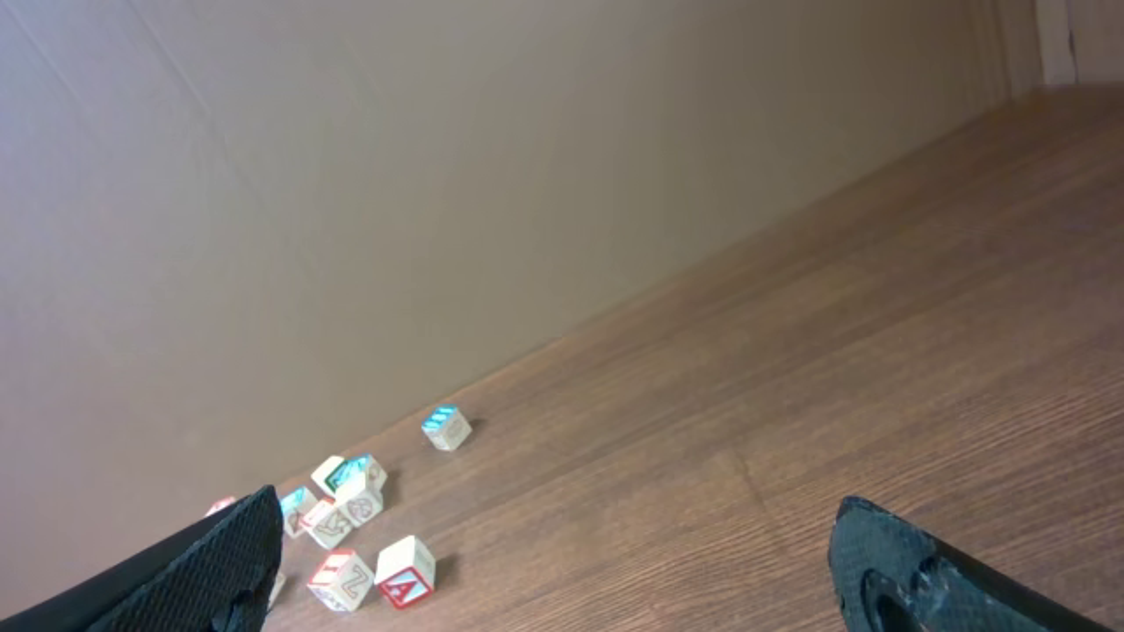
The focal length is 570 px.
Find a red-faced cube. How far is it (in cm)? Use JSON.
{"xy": [408, 564], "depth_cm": 37.7}
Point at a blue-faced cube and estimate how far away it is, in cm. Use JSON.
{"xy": [446, 429], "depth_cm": 54.0}
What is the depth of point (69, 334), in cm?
59.6
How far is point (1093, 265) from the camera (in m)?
0.346
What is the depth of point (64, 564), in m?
0.706
